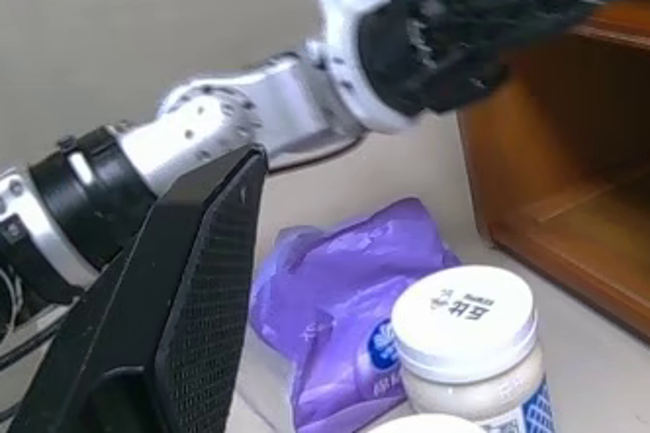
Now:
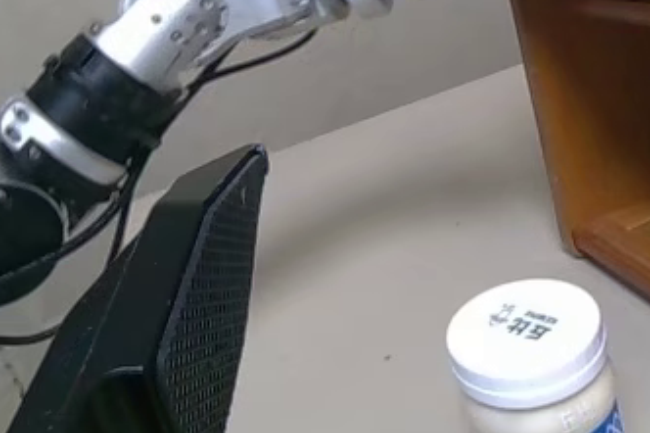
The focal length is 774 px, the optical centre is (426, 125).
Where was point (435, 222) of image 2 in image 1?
hidden
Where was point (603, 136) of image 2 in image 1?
[521, 134]
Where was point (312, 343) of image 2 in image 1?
hidden
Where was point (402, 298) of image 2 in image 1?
hidden
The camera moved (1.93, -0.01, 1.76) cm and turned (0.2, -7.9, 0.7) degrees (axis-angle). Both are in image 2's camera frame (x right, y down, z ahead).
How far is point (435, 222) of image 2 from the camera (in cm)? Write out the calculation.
In image 1: hidden, so can't triangulate
Depth by eye ≈ 51.2 cm
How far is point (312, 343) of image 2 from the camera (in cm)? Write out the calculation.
In image 1: hidden, so can't triangulate
Depth by eye ≈ 42.3 cm
